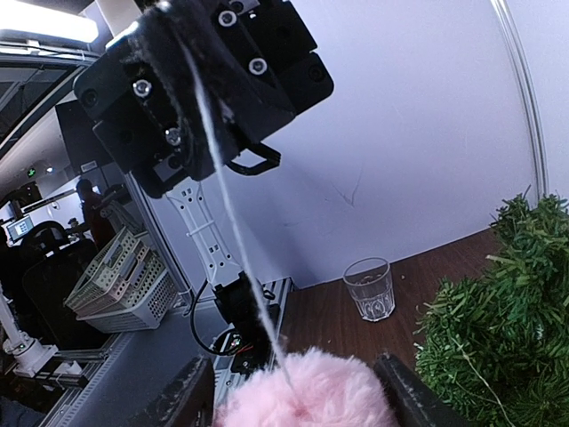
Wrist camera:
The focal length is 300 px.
Which object has the greater depth, the surface at (x=451, y=115) or the surface at (x=52, y=237)? Reply in plain English.
Between the surface at (x=451, y=115) and the surface at (x=52, y=237), the more distant from the lens is the surface at (x=52, y=237).
Compared to the surface at (x=448, y=103), how much farther from the lens is the surface at (x=93, y=168)? Reply in plain English.
Behind the surface at (x=448, y=103), at a greater camera distance, sits the surface at (x=93, y=168), by 169 mm.
Quick one: depth of the surface at (x=153, y=388)? Reply in plain English.
From where the picture was taken, the surface at (x=153, y=388) is about 496 mm away.
Please determine how far apart the surface at (x=93, y=168) and the surface at (x=448, y=103) are. Reply in plain English.
Straight-line distance, the surface at (x=93, y=168) to the surface at (x=448, y=103): 960 mm.
